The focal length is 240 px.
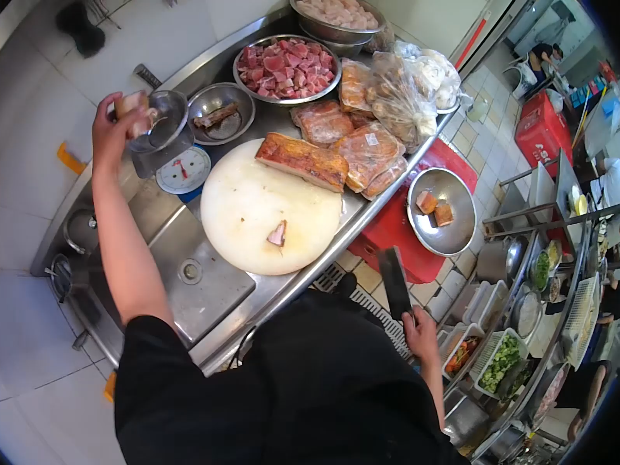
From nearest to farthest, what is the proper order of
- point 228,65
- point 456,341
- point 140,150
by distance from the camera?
point 140,150 < point 228,65 < point 456,341

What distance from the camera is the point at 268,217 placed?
23.74 inches

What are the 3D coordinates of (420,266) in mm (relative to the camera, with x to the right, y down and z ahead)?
(487, 153, 965)

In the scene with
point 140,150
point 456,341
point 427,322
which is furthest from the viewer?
point 456,341

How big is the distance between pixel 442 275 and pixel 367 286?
24.25 inches

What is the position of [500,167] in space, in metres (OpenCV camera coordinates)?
(1.879, -0.587, 1.711)

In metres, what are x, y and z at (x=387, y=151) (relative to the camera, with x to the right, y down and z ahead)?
(0.216, -0.220, 0.609)

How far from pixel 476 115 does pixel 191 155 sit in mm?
2444

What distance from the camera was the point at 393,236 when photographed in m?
0.98

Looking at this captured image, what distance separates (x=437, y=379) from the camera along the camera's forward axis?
40.2 centimetres

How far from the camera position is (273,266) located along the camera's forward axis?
58.5cm

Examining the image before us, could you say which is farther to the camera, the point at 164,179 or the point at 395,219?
the point at 395,219

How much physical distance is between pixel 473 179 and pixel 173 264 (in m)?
1.61

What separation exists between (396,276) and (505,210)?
1621 millimetres

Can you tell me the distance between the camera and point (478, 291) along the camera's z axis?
1.21 metres

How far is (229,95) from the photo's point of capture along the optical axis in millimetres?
617

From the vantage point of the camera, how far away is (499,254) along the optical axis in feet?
3.87

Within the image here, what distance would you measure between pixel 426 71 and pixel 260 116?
59.5 cm

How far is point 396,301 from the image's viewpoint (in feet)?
1.83

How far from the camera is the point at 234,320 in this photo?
64.1 centimetres

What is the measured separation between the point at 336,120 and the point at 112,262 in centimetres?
67.0

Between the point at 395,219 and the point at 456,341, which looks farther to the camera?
the point at 456,341
